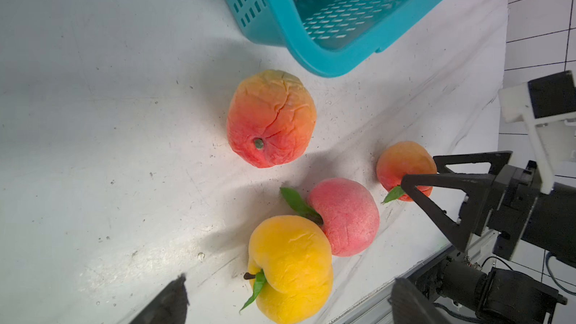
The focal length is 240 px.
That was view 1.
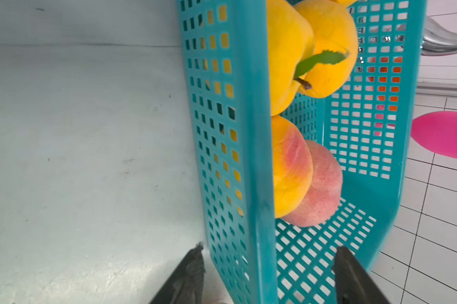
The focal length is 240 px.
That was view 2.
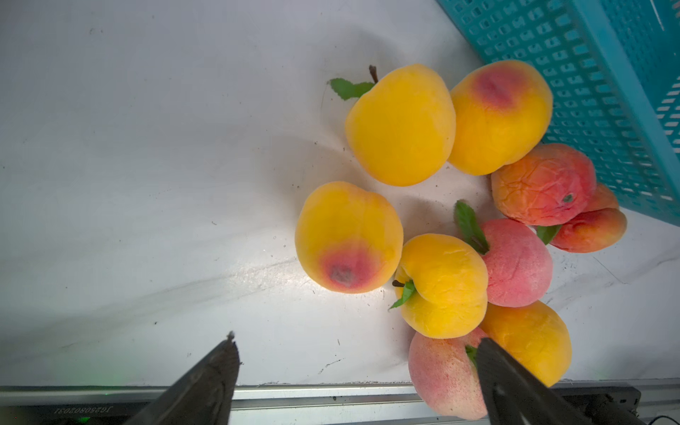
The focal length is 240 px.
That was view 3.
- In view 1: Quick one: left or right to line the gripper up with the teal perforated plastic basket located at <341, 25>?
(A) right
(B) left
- A
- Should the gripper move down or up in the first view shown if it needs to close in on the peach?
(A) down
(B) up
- B
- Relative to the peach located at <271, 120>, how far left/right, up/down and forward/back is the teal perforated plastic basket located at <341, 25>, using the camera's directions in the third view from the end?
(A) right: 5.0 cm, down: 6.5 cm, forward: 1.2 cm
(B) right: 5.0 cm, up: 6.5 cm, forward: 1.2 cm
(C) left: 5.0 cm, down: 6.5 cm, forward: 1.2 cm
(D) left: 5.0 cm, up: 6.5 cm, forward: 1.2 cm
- B
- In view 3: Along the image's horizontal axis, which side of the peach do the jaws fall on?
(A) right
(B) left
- B
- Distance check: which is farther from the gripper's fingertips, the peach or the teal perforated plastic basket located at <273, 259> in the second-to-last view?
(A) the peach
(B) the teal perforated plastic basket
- A
